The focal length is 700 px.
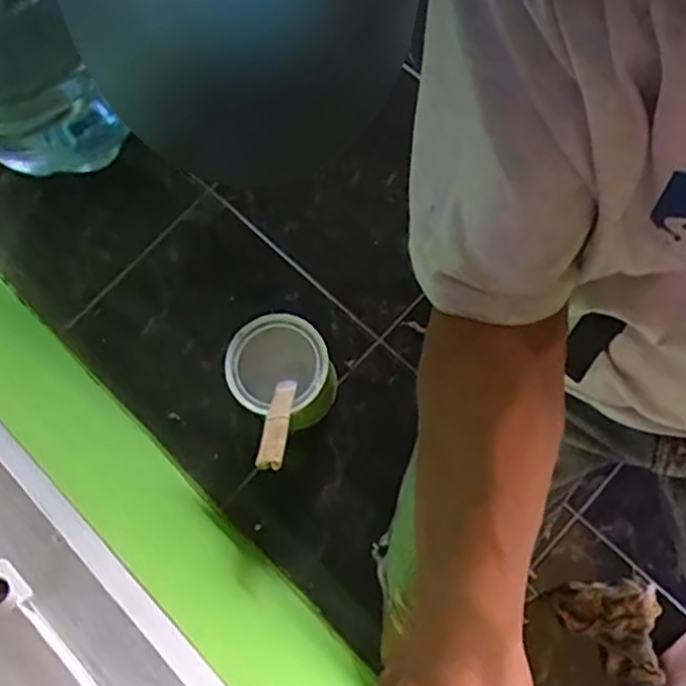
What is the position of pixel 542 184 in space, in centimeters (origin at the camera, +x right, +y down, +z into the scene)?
(8.1, -6.5, 28.4)

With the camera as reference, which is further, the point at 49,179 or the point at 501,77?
the point at 49,179

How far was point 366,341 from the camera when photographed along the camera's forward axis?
831 millimetres

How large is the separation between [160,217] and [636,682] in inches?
33.04

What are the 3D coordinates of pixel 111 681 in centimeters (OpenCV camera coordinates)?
(-12.7, 18.6, 38.3)

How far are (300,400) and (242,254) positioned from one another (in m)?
0.225

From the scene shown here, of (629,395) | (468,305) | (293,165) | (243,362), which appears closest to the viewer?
(468,305)

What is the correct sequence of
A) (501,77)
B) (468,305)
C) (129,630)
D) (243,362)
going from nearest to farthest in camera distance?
(501,77)
(468,305)
(129,630)
(243,362)

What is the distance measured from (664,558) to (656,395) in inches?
13.69

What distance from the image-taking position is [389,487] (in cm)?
80.0

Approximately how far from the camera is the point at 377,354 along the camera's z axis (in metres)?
0.831

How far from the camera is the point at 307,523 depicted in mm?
787

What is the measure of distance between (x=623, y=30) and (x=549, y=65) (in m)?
0.028

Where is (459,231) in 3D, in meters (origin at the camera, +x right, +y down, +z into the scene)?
(0.056, -0.054, 0.336)

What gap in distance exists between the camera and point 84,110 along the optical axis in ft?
2.807

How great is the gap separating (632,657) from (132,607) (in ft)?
1.782

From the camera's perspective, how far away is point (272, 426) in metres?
0.650

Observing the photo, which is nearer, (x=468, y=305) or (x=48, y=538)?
(x=468, y=305)

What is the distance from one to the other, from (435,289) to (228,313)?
1.745 ft

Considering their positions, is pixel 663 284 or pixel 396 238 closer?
pixel 663 284

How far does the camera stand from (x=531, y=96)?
26.2 centimetres

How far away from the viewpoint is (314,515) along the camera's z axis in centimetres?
78.8

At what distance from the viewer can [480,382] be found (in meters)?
0.319
